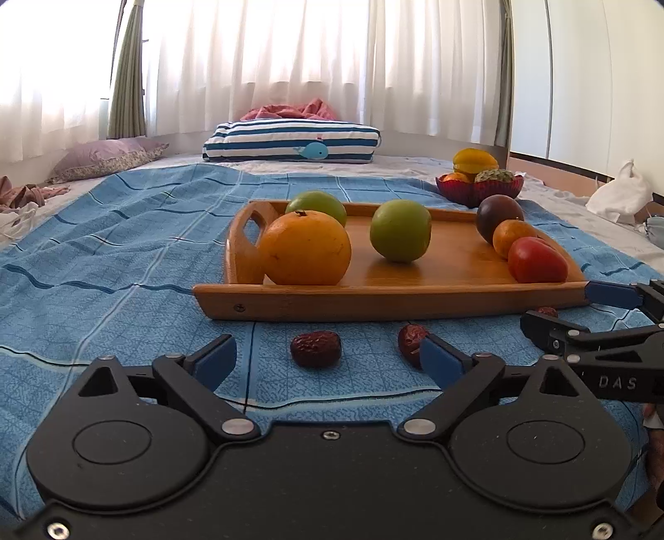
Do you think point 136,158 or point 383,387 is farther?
point 136,158

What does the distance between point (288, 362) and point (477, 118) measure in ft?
6.38

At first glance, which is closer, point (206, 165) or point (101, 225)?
point (101, 225)

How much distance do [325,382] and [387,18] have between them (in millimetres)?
1910

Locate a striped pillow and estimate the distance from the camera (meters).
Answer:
(291, 141), 1.118 meters

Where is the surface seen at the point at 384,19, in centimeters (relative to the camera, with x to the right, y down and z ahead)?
(30.1, -137.2, 134.2)

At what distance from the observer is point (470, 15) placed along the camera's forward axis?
132.3 cm

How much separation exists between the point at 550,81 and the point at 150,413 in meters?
1.74

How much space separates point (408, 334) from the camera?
0.569 ft

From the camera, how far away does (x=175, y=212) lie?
39.7 centimetres

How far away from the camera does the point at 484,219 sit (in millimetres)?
341

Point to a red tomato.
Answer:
(538,261)

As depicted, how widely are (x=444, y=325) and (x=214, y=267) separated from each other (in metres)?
0.20

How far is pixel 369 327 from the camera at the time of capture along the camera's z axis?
204mm

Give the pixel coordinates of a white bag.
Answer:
(621, 195)

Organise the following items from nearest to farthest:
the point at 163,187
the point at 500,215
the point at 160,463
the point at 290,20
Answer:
the point at 160,463, the point at 500,215, the point at 163,187, the point at 290,20

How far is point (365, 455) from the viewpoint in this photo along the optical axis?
0.05 meters

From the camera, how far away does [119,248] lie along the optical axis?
0.957ft

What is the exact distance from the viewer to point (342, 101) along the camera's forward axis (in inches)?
62.11

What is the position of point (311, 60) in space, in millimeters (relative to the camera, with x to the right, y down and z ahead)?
(-107, -1125, 1476)

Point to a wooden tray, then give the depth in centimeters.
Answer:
(374, 305), 20.2 centimeters
